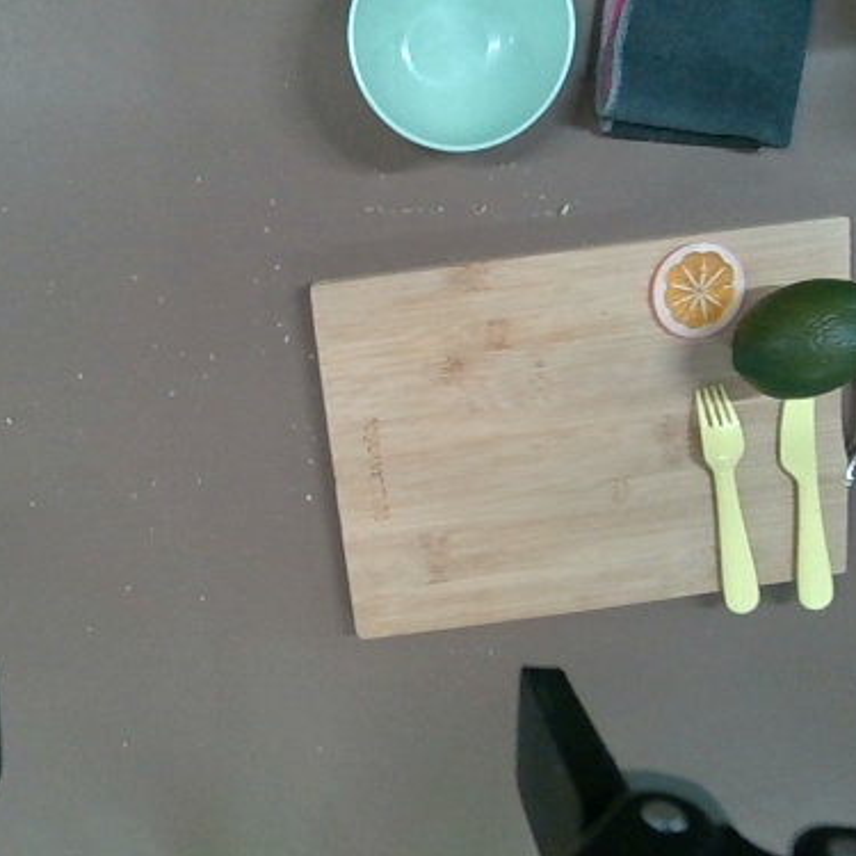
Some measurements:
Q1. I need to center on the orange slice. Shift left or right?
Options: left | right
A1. right

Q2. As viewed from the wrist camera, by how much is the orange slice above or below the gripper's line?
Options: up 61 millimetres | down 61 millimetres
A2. up 61 millimetres

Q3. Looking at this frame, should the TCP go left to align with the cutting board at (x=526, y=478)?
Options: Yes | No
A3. No

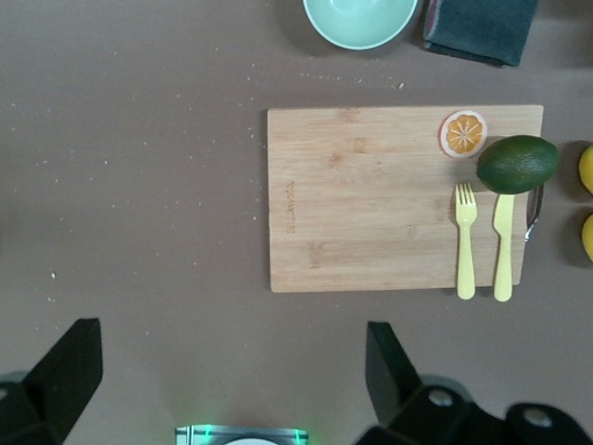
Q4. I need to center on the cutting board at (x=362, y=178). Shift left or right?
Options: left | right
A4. right

